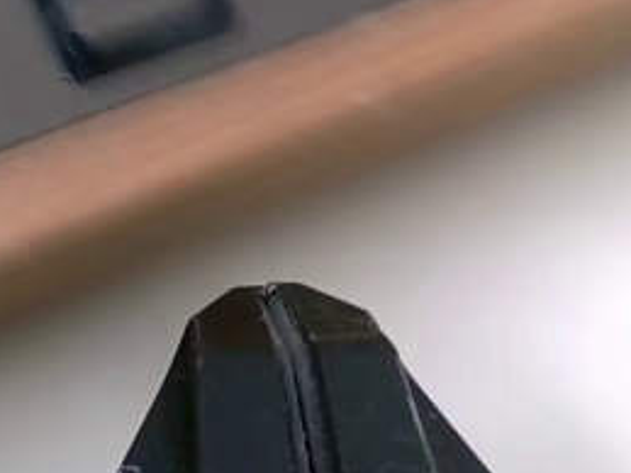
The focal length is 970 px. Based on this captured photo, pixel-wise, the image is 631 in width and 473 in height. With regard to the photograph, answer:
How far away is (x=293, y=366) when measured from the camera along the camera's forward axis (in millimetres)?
74

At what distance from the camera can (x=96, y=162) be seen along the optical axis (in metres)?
0.108

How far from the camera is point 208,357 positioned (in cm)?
7.4

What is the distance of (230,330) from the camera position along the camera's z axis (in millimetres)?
79

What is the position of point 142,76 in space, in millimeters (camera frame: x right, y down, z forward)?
(-21, -19, 114)

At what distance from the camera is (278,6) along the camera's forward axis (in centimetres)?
12.3

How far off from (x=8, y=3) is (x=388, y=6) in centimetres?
4.9

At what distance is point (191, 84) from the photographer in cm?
11.5

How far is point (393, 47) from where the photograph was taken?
12.5 cm

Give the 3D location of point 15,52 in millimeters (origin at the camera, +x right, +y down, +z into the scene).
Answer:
(-36, -22, 111)

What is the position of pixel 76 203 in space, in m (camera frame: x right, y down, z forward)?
(-0.027, -0.004, 0.106)

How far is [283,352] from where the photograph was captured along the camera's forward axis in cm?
7.6

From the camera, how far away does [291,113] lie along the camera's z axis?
0.385 feet
